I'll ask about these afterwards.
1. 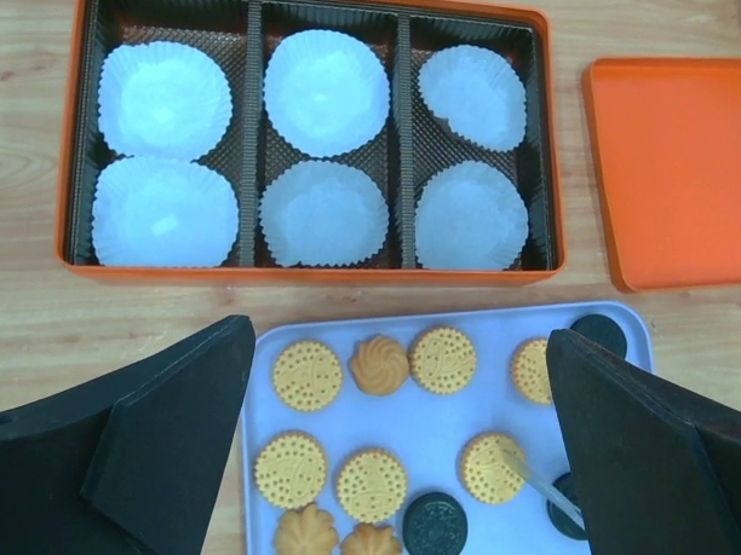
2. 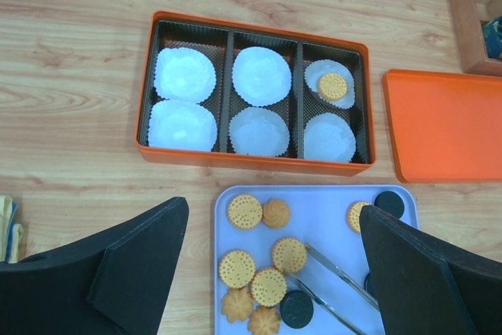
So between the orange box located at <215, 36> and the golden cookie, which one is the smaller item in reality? The golden cookie.
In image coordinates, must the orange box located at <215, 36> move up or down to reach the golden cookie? Down.
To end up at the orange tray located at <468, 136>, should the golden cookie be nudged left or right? Right.
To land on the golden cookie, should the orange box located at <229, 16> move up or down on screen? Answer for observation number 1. Down.
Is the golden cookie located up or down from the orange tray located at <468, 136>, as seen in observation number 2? Down.
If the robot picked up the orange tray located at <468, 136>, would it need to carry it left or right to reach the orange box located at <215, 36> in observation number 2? Left.
